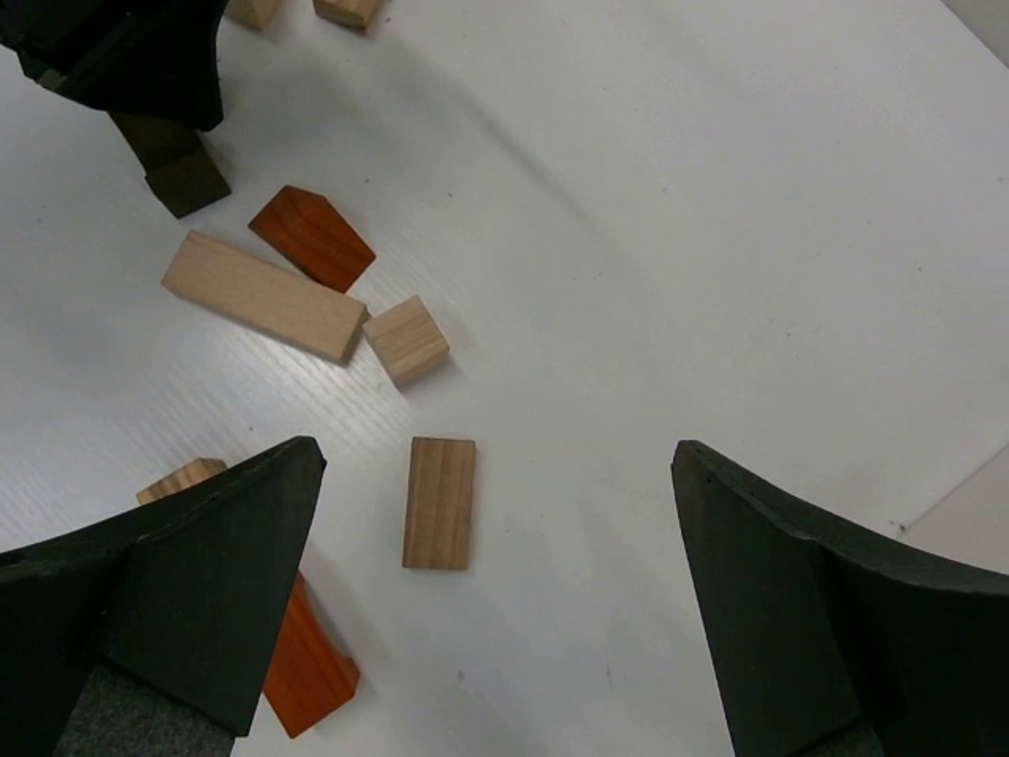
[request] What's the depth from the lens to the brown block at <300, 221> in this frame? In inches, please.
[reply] 11.1
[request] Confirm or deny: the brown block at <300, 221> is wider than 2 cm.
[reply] yes
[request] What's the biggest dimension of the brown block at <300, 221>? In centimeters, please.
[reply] 5.4
